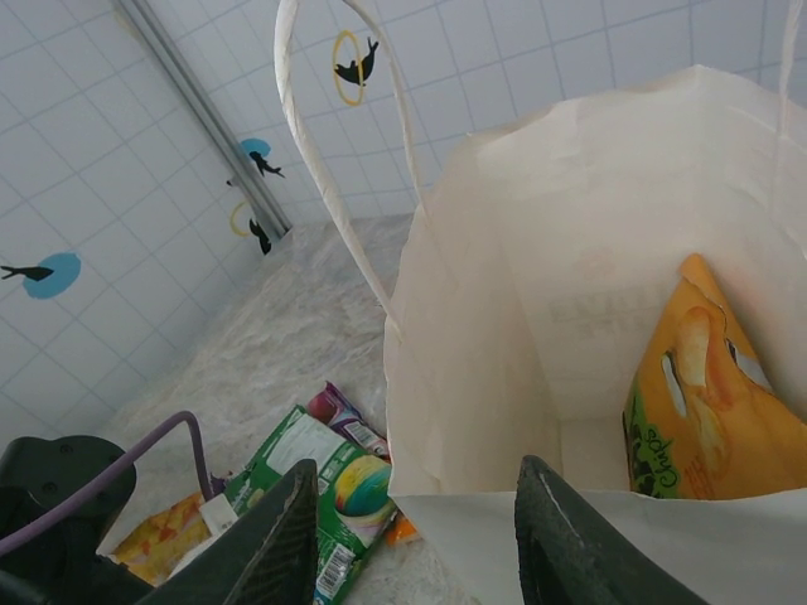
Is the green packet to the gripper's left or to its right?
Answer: left
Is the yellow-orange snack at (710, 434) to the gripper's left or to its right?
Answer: right
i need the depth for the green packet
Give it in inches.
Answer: 15.7
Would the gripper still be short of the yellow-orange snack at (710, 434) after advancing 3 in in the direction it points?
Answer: Yes.
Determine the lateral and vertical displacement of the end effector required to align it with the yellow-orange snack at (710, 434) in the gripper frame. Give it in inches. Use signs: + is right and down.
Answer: 5.5, 3.3
